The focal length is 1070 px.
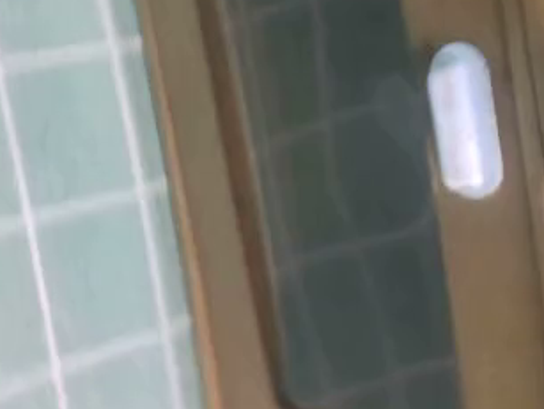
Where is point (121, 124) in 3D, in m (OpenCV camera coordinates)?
(-0.050, -0.026, 0.351)

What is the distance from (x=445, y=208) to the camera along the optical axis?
282 mm

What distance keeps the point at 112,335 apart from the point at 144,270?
0.081ft

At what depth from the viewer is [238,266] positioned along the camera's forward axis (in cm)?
34.6

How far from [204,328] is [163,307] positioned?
1.6cm

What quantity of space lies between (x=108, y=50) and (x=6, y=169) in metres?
0.056

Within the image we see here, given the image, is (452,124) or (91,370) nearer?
(452,124)

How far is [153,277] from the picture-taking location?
358 mm

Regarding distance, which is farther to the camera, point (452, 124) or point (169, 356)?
point (169, 356)

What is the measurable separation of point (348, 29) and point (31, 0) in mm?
103

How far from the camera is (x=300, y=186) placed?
12.52 inches

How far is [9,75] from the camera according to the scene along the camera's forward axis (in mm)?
321

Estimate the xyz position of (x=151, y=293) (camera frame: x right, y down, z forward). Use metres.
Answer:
(-0.040, 0.030, 0.357)

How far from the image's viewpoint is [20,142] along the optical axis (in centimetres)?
32.3

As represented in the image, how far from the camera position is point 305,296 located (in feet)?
1.076

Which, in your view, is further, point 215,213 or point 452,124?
point 215,213

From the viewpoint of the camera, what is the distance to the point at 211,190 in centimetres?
34.6

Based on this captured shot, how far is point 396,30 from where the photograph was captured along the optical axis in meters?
0.280

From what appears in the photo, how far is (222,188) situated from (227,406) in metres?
0.078

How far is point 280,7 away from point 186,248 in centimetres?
9.4

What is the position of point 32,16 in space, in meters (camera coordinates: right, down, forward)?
(-0.074, -0.058, 0.329)
